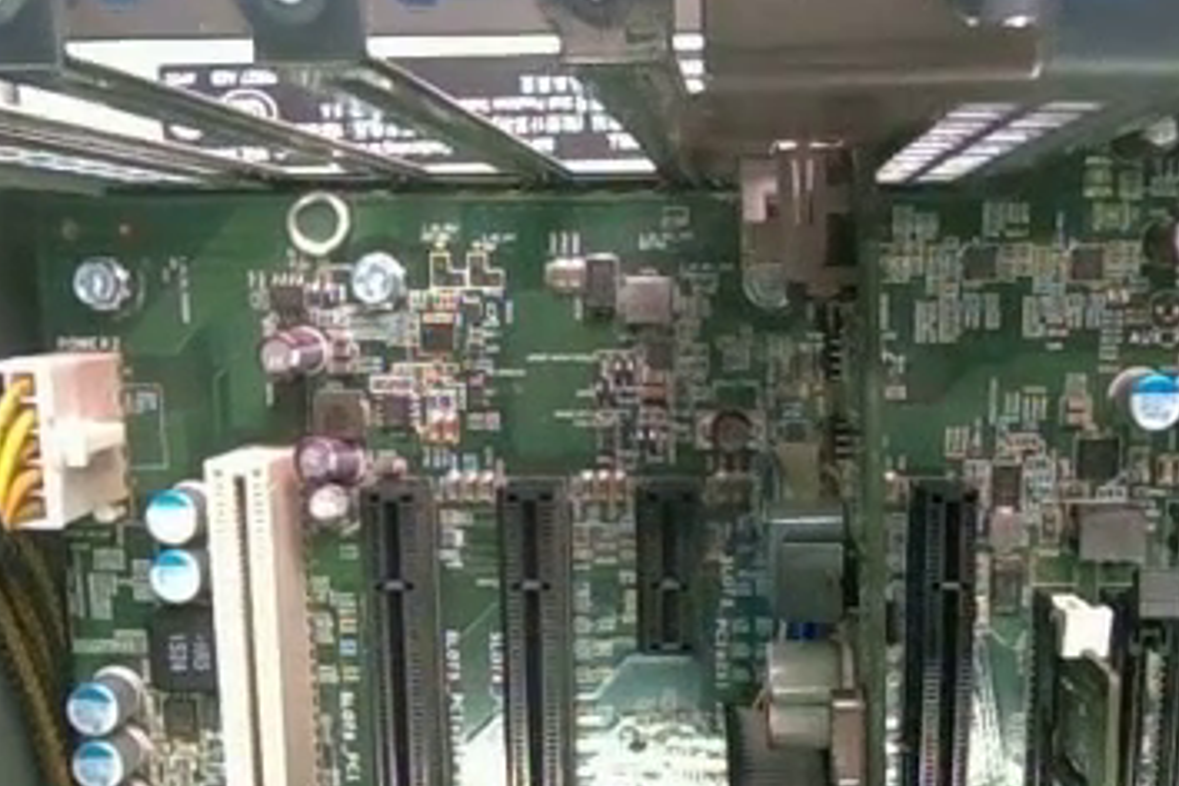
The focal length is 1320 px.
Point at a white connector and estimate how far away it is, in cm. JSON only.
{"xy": [78, 388], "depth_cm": 18.4}
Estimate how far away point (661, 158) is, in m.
0.160
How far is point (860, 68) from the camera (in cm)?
8.5
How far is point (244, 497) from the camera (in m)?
0.188
